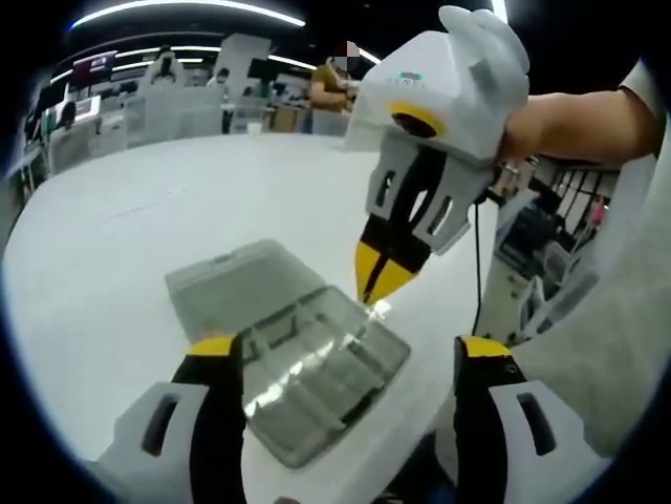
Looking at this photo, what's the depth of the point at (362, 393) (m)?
0.156 m

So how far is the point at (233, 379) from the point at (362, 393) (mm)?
127 mm

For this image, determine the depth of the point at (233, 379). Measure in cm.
6.9 cm

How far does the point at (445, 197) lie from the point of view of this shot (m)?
0.126 m

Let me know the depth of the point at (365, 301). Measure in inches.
6.8 in

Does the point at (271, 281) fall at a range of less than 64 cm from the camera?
yes

